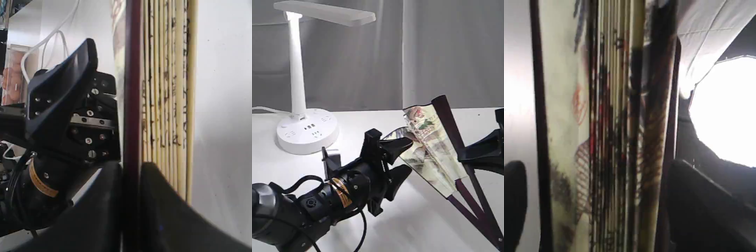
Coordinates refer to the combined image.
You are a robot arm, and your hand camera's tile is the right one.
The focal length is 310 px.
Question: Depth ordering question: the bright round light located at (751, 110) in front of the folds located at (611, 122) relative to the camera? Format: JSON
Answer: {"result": false}

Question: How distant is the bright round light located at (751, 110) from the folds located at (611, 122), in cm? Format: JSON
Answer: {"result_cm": 291}

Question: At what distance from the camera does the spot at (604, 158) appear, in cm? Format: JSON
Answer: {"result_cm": 15}

